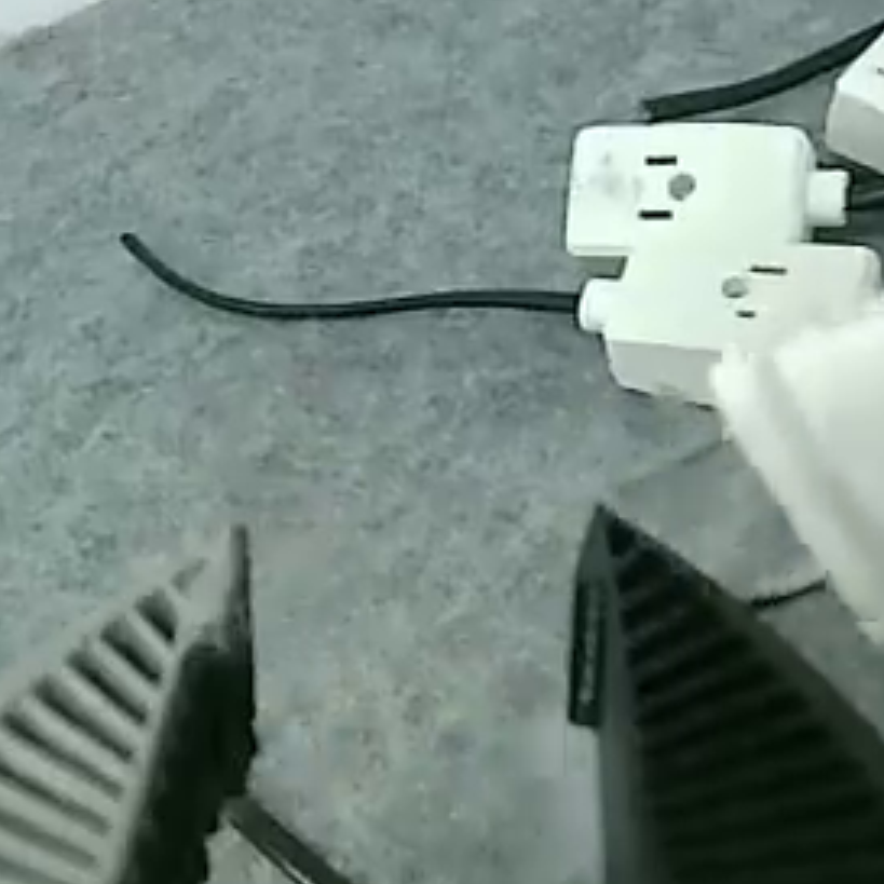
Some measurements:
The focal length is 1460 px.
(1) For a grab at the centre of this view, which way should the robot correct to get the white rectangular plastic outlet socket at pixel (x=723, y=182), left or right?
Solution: right
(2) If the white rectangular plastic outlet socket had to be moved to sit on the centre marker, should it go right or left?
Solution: left
